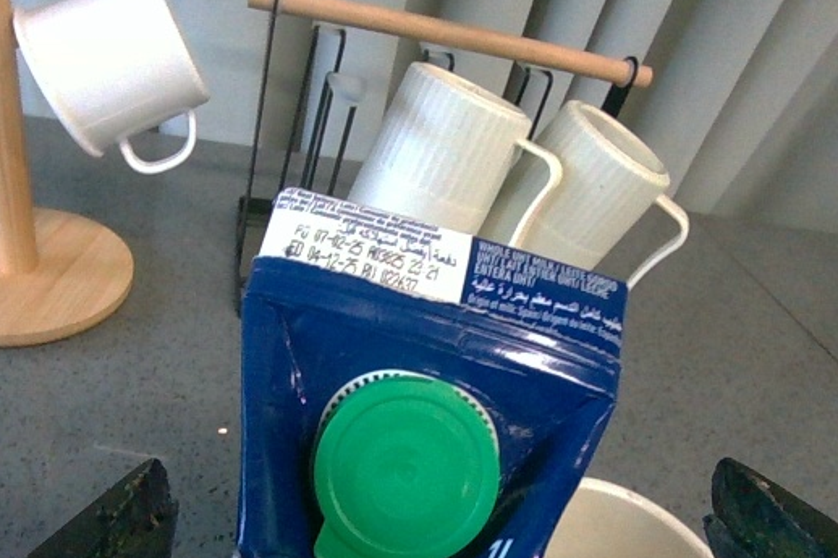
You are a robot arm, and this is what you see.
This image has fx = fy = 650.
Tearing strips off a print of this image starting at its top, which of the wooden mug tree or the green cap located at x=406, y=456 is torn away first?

the wooden mug tree

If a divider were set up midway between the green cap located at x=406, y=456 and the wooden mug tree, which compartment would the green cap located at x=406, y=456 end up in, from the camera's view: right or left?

right

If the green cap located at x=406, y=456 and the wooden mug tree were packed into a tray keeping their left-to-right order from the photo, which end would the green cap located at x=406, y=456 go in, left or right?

right

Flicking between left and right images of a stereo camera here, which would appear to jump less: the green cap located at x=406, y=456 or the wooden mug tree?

the wooden mug tree

